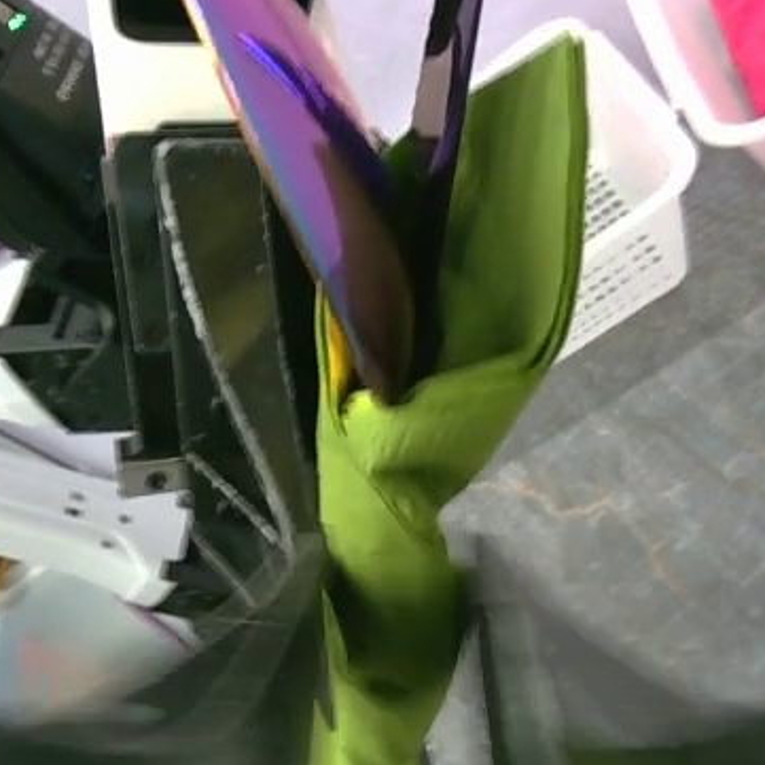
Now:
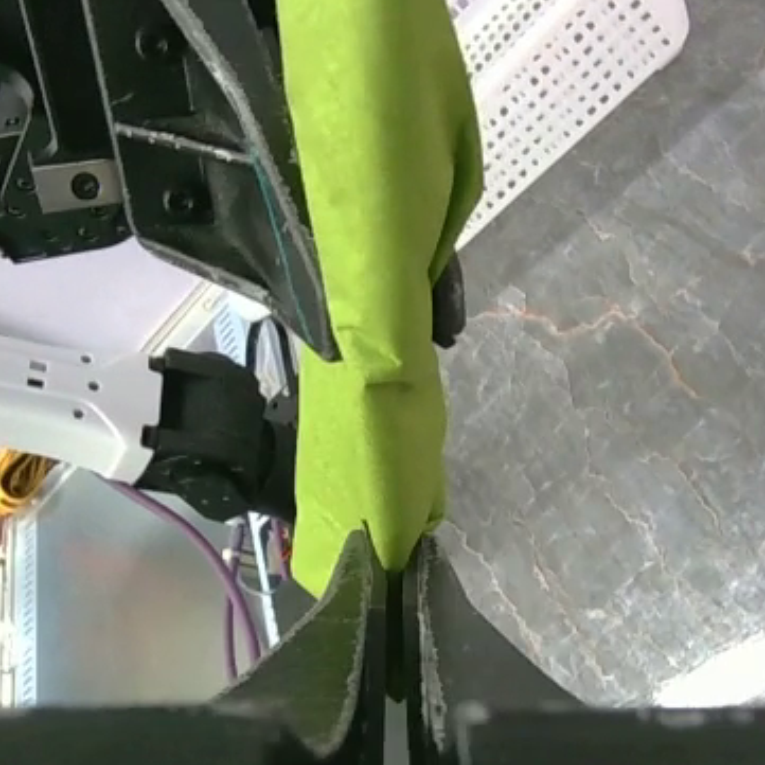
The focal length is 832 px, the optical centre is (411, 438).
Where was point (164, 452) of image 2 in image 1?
[183, 586]
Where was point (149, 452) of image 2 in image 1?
[170, 584]
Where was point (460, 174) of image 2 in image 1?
moved
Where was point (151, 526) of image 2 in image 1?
[125, 636]
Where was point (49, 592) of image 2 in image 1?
[2, 689]
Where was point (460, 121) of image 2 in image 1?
moved
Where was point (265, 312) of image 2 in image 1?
hidden
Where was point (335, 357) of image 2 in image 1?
moved
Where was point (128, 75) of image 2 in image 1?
moved
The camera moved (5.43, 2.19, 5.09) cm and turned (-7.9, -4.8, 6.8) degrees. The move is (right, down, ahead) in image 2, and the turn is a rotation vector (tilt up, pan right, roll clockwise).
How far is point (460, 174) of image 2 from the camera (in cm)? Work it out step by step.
Match in image 1: it moved, so can't triangulate
Estimated depth ≈ 11.1 cm
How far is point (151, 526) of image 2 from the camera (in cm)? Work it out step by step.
Match in image 1: (125, 636)
Lens distortion: small
Without the rotation = (125, 636) rotated by (7.9, 4.8, -6.8) degrees = (224, 542)
Shift in x = 224 - 151 = 73 px
Pixels from centre = 224 - 411 = -187 px
Depth = (focal length × move right - pixels from centre × move ahead) / shift = (832 × 5.43 - (-187) × 5.09) / 73 = (4517.76 - (-951.83)) / 73 = 5469.59 / 73 = 74.9 cm
